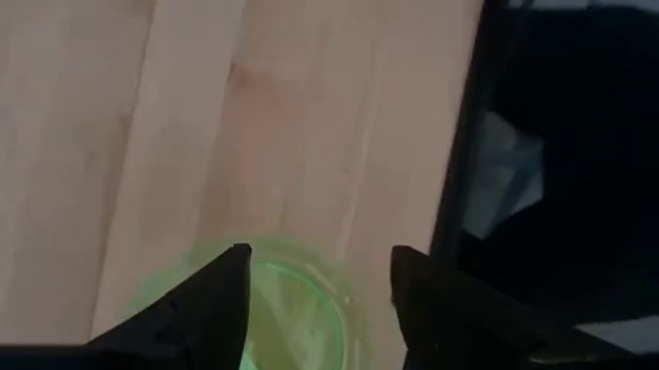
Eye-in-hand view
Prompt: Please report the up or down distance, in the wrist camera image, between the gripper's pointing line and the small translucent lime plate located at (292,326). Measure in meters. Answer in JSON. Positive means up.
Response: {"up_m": -0.111}

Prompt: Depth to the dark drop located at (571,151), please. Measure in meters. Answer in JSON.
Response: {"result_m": 0.283}

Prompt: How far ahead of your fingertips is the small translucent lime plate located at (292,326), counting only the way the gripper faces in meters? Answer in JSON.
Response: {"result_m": 0.121}

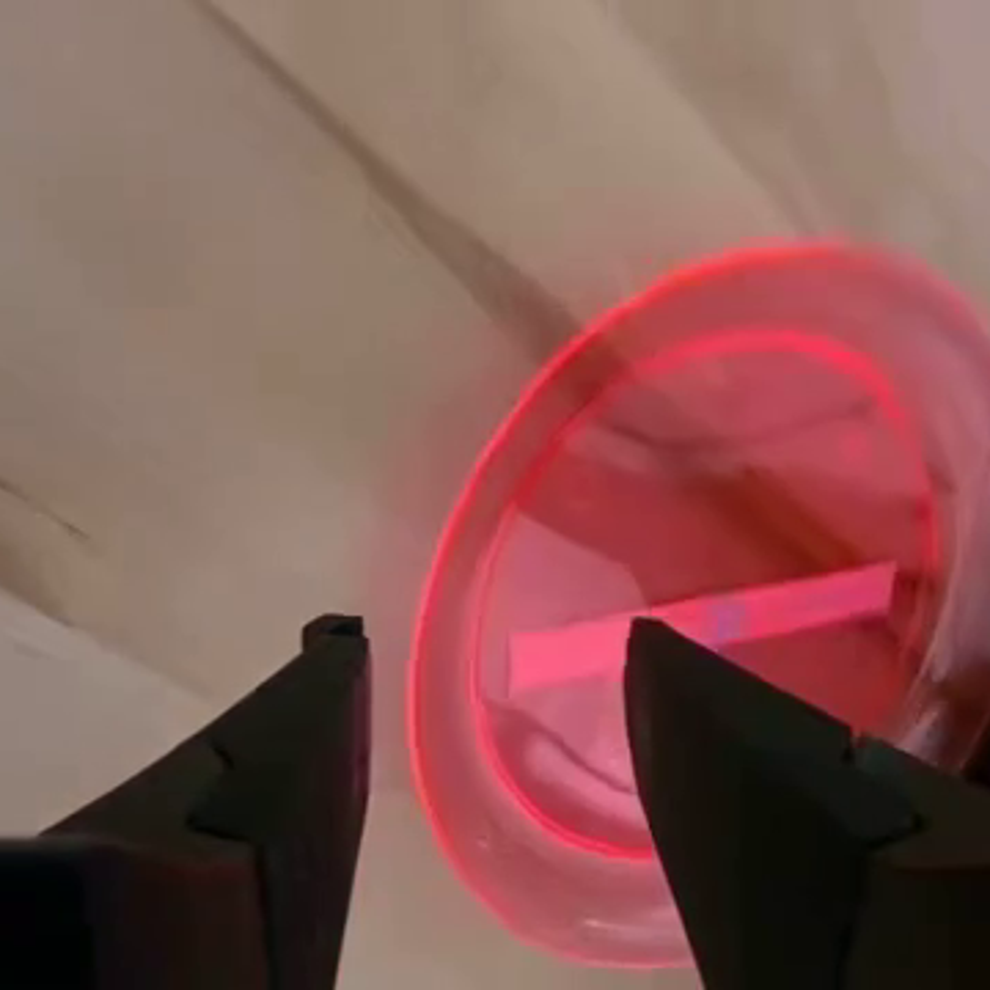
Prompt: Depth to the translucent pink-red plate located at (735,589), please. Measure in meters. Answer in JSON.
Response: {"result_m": 0.203}

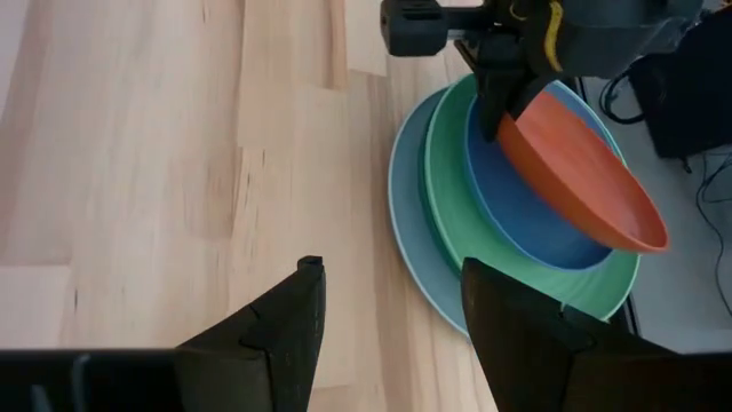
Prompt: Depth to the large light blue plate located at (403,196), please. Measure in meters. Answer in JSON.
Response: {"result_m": 0.310}

